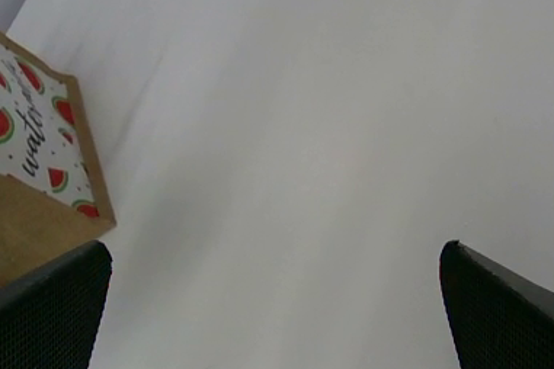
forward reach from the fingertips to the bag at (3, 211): 7.7 in.
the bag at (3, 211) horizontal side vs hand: Left.
